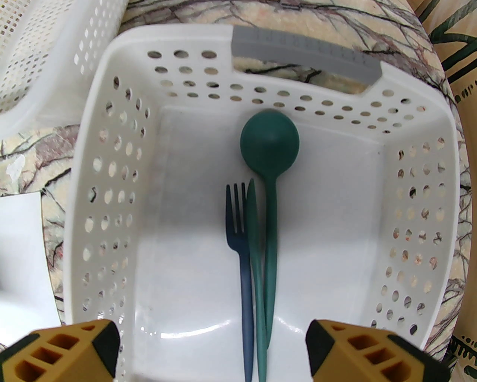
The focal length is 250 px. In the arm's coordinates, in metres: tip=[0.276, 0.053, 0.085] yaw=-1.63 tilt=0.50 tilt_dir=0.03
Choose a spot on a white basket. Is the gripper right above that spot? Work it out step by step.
White basket: at (149, 262)
Spot straight below the gripper: (224, 263)
Offset right in the picture ≈ -0.056 m
Offset up in the picture ≈ -0.001 m
Picture right, in the arm's axes = (cos(yaw), sin(yaw)) = (cos(-1.63), sin(-1.63)) = (-0.059, -0.998)
Picture up, in the arm's axes = (-sin(yaw), cos(yaw)) = (0.998, -0.059)
Move = offset right * picture right + offset up * picture up = -0.056 * (-0.059, -0.998) + (-0.001) * (0.998, -0.059) = (0.002, 0.056) m
New position = tip + move = (0.276, 0.053) + (0.002, 0.056) = (0.278, 0.109) m
Length of the move = sqrt(0.002^2 + 0.056^2) = 0.056 m
Lined up (within 0.02 m)? 0.056 >= 0.02, so no
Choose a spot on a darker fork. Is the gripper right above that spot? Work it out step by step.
Darker fork: at (237, 240)
Spot straight below the gripper: (224, 263)
Offset right in the picture ≈ 0.009 m
Offset up in the picture ≈ 0.018 m
Picture right, in the arm's axes = (cos(yaw), sin(yaw)) = (cos(-1.63), sin(-1.63)) = (-0.059, -0.998)
Picture up, in the arm's axes = (-sin(yaw), cos(yaw)) = (0.998, -0.059)
Move = offset right * picture right + offset up * picture up = 0.009 * (-0.059, -0.998) + 0.018 * (0.998, -0.059) = (0.017, -0.010) m
New position = tip + move = (0.276, 0.053) + (0.017, -0.010) = (0.293, 0.043) m
Length of the move = sqrt(0.017^2 + (-0.010)^2) = 0.01972 m
Lined up (within 0.02 m)? 0.01972 < 0.02, so yes
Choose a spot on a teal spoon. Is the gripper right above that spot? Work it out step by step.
Teal spoon: at (269, 140)
Spot straight below the gripper: (224, 263)
Offset right in the picture ≈ 0.030 m
Offset up in the picture ≈ 0.085 m
Picture right, in the arm's axes = (cos(yaw), sin(yaw)) = (cos(-1.63), sin(-1.63)) = (-0.059, -0.998)
Picture up, in the arm's axes = (-sin(yaw), cos(yaw)) = (0.998, -0.059)
Move = offset right * picture right + offset up * picture up = 0.030 * (-0.059, -0.998) + 0.085 * (0.998, -0.059) = (0.083, -0.035) m
New position = tip + move = (0.276, 0.053) + (0.083, -0.035) = (0.359, 0.018) m
Length of the move = sqrt(0.083^2 + (-0.035)^2) = 0.090 m
Lined up (within 0.02 m)? 0.090 >= 0.02, so no
